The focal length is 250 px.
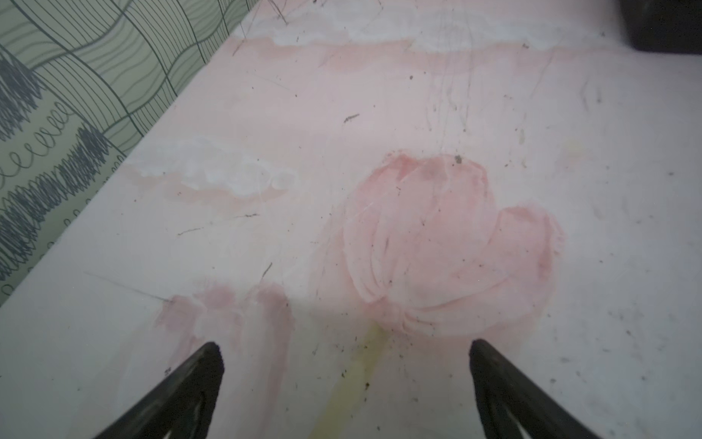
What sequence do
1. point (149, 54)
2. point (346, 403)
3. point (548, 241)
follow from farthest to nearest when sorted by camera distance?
point (149, 54) → point (548, 241) → point (346, 403)

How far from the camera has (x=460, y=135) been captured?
0.564ft

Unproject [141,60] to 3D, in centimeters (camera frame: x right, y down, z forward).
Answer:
(-20.0, -14.2, 23.4)

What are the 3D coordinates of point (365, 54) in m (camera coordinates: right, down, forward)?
(0.013, -0.141, 0.229)

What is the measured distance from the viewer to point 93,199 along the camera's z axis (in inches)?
7.29

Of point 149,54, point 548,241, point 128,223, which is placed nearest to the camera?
point 548,241

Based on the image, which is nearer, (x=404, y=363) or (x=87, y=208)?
(x=404, y=363)

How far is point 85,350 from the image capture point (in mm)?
135

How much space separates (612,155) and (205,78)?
322 millimetres

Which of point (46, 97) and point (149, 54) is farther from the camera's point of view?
point (149, 54)

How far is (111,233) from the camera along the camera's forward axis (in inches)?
6.66

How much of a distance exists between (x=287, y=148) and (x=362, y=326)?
12.7cm

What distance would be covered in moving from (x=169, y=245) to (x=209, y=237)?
0.085 feet

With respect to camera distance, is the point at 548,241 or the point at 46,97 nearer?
the point at 548,241

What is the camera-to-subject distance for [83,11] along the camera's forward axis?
0.191 meters

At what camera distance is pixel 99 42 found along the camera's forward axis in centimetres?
20.3

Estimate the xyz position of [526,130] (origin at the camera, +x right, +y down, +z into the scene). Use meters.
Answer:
(0.114, -0.054, 0.167)

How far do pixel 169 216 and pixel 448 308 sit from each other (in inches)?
7.10

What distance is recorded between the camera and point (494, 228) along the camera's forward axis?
0.139 m

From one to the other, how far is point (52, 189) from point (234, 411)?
222 millimetres

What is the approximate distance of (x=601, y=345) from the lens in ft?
0.363

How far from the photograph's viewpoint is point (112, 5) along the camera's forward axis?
207 mm

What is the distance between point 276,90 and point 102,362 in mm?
208
